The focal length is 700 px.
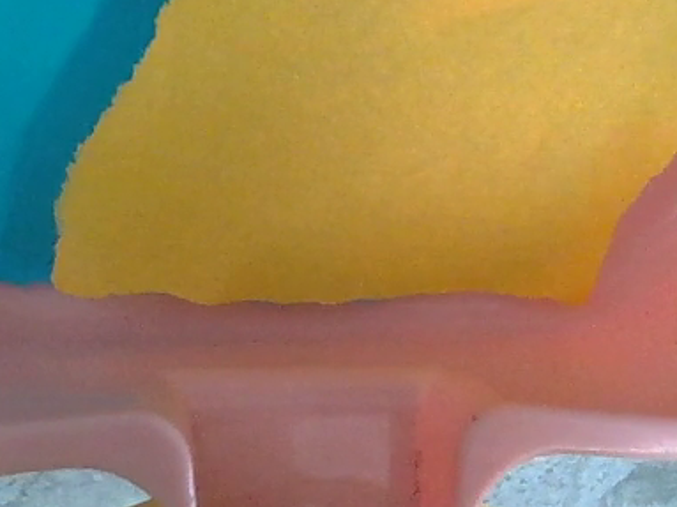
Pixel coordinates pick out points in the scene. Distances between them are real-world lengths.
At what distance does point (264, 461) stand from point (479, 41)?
53mm

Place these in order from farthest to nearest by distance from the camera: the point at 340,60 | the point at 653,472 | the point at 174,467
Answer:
the point at 653,472, the point at 340,60, the point at 174,467

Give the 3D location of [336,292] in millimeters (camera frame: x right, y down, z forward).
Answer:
(0, 5, 88)

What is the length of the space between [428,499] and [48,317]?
0.048 meters

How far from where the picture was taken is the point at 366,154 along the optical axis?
8.4 centimetres

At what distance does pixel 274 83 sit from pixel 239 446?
42 millimetres

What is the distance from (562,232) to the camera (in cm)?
8.9

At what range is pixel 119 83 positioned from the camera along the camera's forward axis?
0.081 m

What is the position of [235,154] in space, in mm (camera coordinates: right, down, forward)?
(-12, -12, 83)

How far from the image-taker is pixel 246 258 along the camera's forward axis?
0.283ft

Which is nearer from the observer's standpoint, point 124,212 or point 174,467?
point 174,467

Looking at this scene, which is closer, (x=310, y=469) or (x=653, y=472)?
(x=310, y=469)

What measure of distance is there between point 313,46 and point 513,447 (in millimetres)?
49

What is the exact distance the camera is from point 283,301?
88 millimetres

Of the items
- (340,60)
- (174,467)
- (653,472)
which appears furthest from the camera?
(653,472)

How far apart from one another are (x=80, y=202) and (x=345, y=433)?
0.044 meters

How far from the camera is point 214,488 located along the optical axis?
0.212ft

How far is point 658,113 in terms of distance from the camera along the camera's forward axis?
8.8cm

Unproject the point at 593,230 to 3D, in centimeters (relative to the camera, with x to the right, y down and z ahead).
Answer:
(3.2, -0.3, 9.0)

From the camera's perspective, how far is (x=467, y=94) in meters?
0.084

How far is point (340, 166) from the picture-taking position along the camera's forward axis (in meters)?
0.084
